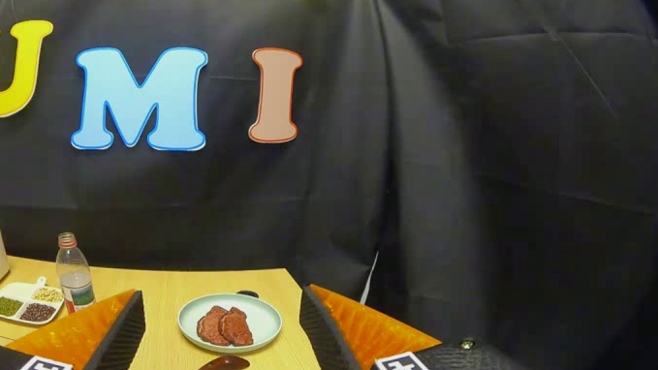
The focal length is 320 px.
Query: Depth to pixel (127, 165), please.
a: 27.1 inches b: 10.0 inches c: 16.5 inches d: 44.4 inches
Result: a
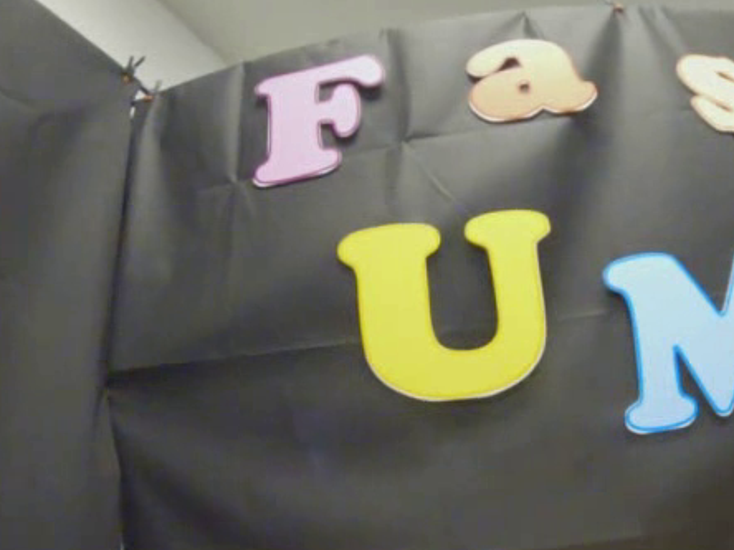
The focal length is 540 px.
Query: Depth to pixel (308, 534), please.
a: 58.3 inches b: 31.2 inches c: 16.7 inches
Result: b
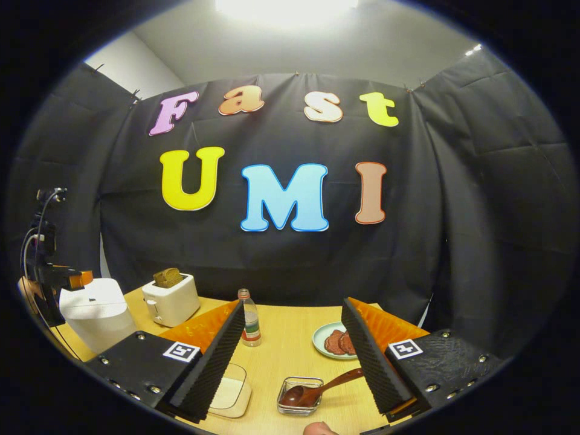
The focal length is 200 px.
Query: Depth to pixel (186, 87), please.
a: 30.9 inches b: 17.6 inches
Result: a
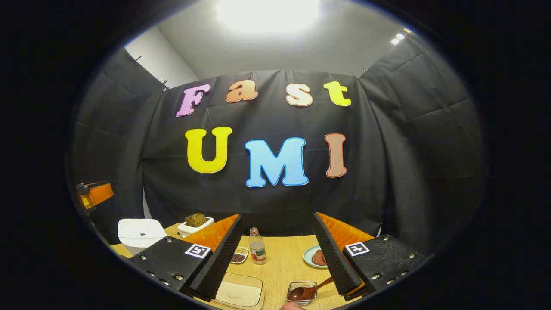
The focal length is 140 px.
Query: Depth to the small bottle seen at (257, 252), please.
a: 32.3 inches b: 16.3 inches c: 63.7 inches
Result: b
